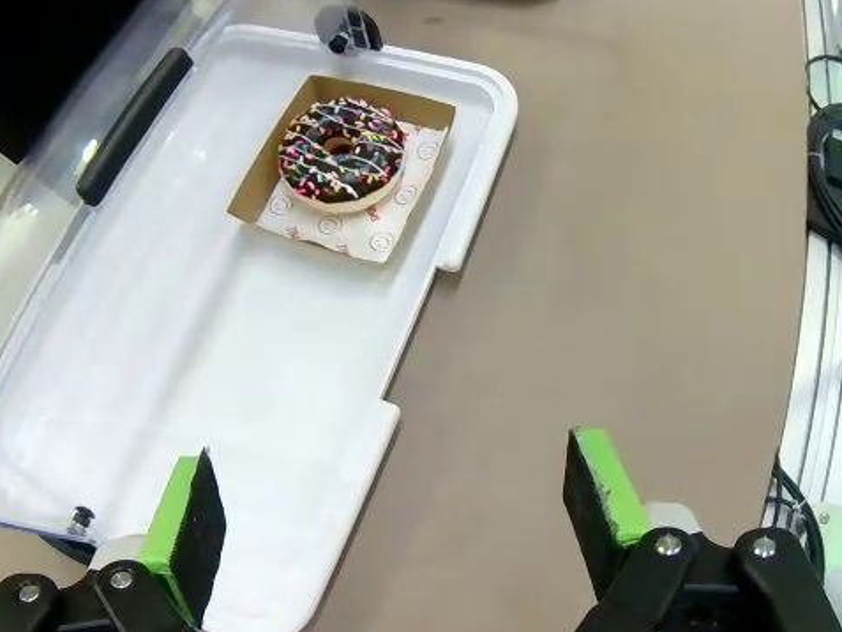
the sprinkled donut at pixel 345,147 width (real) (metres):
0.093
the sprinkled donut at pixel 345,147 z-depth (metres):
0.479
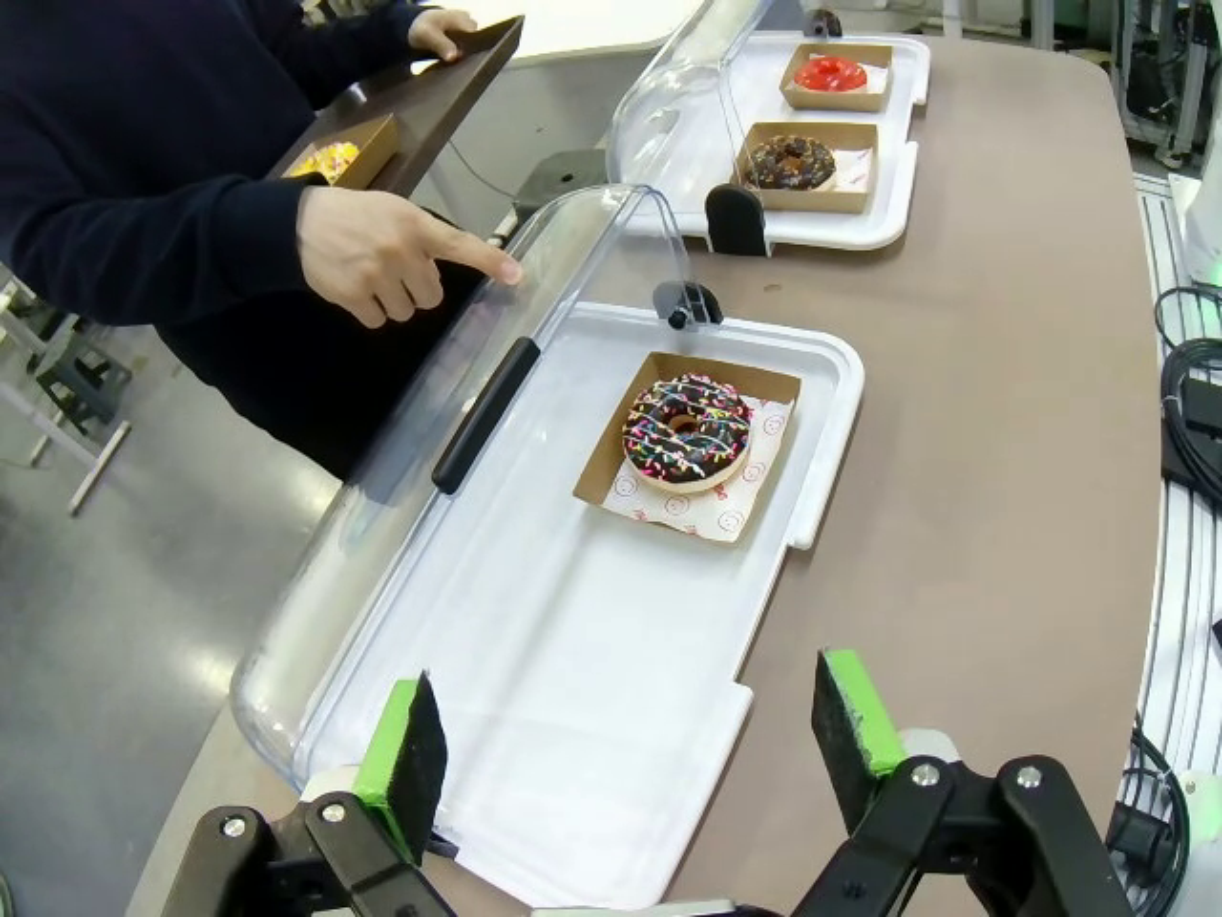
the brown cardboard box at pixel 375,138 z-depth (metres):
0.535
